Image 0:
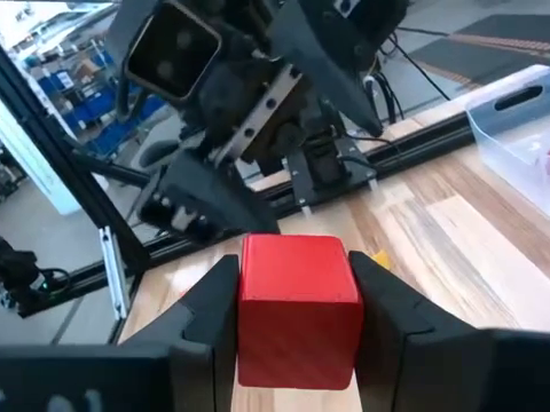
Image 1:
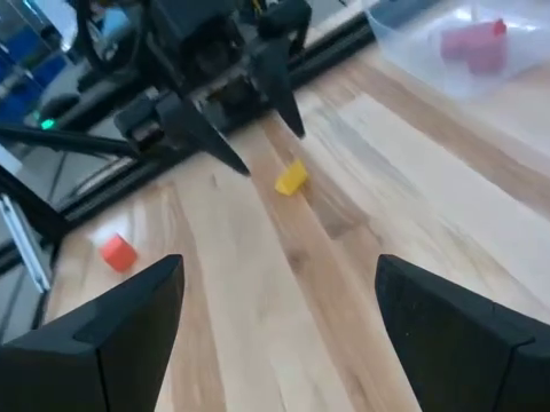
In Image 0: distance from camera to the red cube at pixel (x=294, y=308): 79 mm
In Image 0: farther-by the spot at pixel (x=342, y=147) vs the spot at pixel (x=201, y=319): 558 mm
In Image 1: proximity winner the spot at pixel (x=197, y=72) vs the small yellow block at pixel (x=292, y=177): the spot at pixel (x=197, y=72)
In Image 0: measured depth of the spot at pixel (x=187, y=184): 196 mm
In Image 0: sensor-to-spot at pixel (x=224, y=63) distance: 197 mm
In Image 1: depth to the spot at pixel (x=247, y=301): 331 mm
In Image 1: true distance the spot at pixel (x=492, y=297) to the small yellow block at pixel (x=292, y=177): 210 mm
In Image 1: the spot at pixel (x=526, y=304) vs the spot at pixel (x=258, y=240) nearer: the spot at pixel (x=526, y=304)
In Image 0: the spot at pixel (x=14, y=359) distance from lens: 33 mm
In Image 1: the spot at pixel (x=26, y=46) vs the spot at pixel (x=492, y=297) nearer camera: the spot at pixel (x=492, y=297)
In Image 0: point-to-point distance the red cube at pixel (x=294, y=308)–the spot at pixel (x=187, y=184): 132 mm
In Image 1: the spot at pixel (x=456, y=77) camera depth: 369 mm
